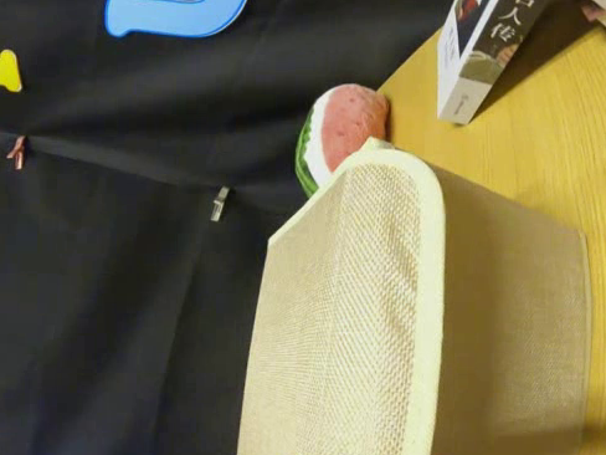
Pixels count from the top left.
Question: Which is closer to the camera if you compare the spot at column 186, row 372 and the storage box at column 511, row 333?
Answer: storage box at column 511, row 333

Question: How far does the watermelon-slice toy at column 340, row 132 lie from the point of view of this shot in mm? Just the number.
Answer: 577

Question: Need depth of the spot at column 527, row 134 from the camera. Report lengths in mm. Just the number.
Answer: 336

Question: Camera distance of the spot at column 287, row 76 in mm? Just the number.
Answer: 796

